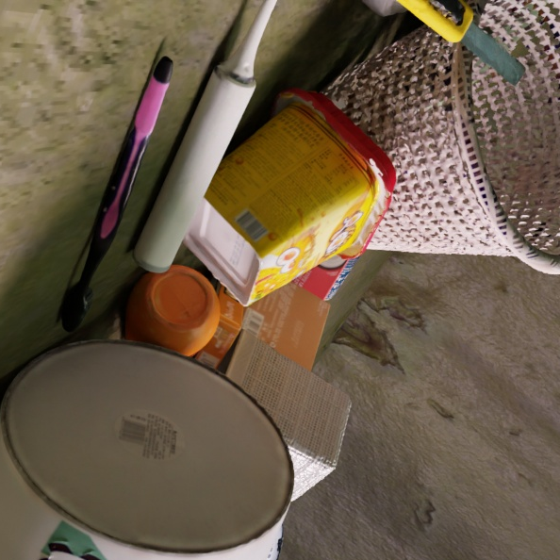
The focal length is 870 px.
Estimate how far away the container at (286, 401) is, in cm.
71.4
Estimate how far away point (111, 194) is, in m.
0.470
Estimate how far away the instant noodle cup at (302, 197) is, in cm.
62.9
